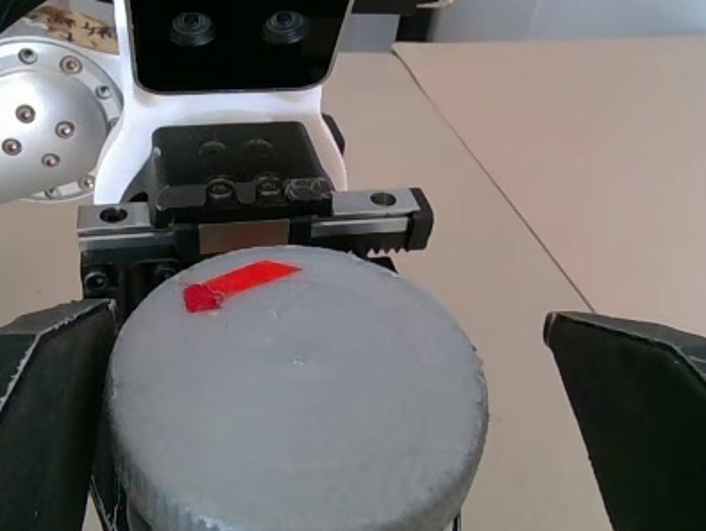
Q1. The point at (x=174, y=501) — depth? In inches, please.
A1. 2.8

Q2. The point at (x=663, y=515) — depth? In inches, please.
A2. 3.1

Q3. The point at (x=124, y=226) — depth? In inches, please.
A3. 5.3

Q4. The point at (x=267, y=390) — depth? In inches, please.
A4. 3.3

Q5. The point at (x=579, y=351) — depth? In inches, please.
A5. 3.7

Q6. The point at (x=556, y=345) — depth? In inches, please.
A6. 3.9

